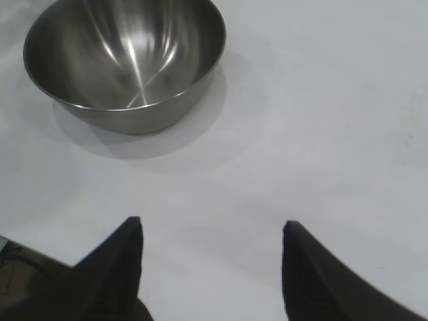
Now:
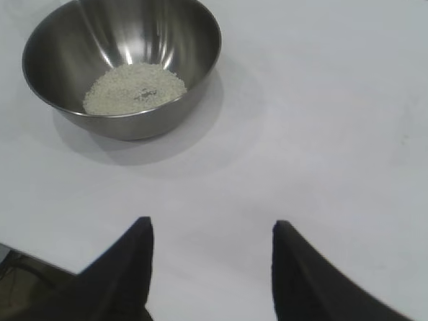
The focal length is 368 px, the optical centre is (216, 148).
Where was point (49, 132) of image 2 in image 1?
[49, 123]
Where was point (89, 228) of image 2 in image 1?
[88, 222]
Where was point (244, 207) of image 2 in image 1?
[245, 205]
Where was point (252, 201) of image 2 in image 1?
[253, 198]
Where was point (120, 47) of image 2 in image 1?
[123, 39]
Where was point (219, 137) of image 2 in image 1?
[221, 133]
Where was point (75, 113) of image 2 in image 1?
[75, 105]
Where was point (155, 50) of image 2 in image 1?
[159, 43]
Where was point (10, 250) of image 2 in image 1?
[7, 241]
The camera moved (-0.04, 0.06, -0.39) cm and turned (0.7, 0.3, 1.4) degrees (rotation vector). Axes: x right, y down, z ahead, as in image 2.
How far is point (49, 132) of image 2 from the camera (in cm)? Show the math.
Match in image 1: (49, 123)
Lens distortion: small
Without the rotation = (49, 123) rotated by (-0.7, -0.3, -1.4) degrees = (46, 132)
Disparity in x = 46 - 49 = -3 px, too small to triangulate
Depth by eye ≈ 32.6 cm
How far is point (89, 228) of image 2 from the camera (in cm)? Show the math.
Match in image 1: (88, 222)
Lens distortion: small
Without the rotation = (88, 222) rotated by (-0.7, -0.3, -1.4) degrees = (87, 230)
Disparity in x = 87 - 89 = -2 px, too small to triangulate
Depth by eye ≈ 27.3 cm
